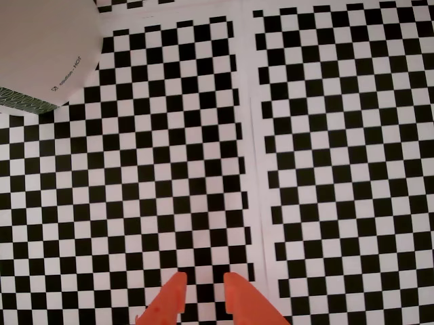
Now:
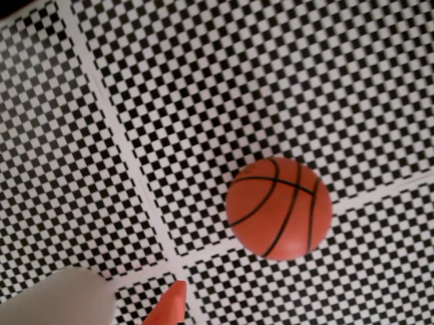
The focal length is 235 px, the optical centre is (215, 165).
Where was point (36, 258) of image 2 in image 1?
out of view
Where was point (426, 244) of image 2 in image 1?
out of view
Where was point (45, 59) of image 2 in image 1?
out of view
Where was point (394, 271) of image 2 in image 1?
out of view
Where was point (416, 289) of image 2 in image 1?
out of view
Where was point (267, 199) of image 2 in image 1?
out of view
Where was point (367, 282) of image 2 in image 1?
out of view
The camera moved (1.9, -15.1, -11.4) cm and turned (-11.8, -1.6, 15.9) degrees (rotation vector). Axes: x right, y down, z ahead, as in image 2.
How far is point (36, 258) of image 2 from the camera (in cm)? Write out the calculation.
Same point in image 1: out of view, so can't triangulate
Depth ≈ 19.7 cm
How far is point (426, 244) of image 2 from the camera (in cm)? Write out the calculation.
Same point in image 1: out of view, so can't triangulate
Depth ≈ 17.7 cm
